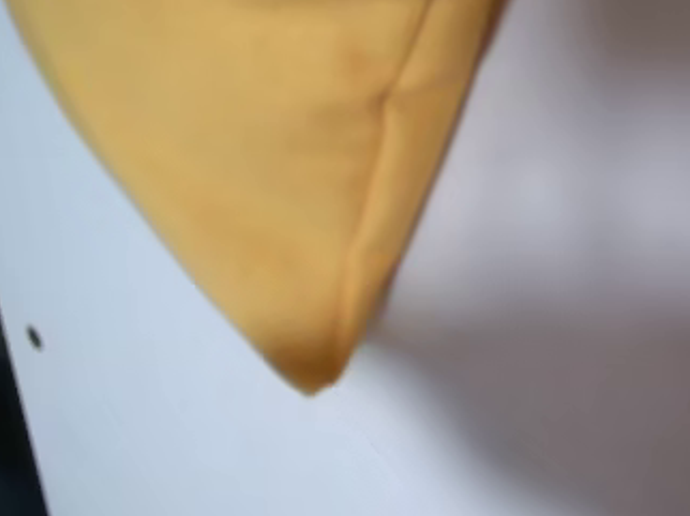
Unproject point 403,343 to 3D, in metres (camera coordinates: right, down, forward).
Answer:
(0.013, 0.018, 0.161)

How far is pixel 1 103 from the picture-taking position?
9.44 inches

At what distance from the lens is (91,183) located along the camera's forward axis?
0.223 meters

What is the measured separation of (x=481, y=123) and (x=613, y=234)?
0.099 feet

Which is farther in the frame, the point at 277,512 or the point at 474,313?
the point at 277,512

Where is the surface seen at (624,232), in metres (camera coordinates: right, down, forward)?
(0.045, -0.004, 0.116)

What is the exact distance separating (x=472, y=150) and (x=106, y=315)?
0.504ft

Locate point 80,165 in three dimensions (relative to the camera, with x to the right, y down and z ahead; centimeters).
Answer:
(-7.3, -2.6, 22.4)

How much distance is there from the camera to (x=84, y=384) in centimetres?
27.3

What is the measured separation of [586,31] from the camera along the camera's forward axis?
109 mm

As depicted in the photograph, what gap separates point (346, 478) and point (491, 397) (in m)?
0.059

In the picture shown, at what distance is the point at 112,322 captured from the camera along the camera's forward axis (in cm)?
24.4

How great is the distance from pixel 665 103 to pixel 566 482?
78 mm

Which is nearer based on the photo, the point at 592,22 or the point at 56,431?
the point at 592,22

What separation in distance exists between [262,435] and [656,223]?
0.134 meters

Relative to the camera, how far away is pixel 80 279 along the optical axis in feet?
0.814

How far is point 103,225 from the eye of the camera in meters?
0.227

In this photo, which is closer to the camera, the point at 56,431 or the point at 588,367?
the point at 588,367

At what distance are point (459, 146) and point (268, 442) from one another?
114mm

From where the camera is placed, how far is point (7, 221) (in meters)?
0.266

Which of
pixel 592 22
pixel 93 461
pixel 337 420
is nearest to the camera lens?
pixel 592 22

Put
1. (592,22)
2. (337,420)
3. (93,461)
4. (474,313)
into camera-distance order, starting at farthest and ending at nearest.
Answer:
1. (93,461)
2. (337,420)
3. (474,313)
4. (592,22)

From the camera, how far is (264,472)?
21.9cm
